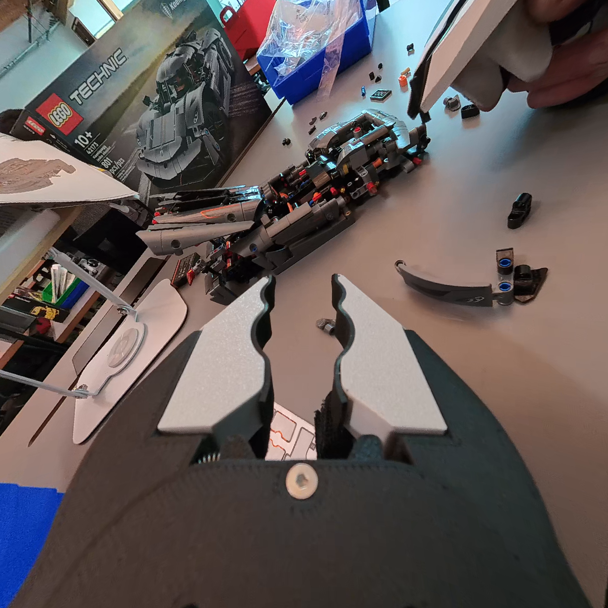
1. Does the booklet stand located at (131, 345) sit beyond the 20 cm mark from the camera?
yes
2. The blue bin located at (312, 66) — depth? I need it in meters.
0.491 m
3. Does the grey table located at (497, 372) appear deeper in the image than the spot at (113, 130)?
no
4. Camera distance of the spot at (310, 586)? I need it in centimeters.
3.8 cm
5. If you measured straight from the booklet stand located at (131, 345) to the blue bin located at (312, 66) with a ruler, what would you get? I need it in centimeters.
59.6 cm
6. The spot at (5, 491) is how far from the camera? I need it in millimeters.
183 mm
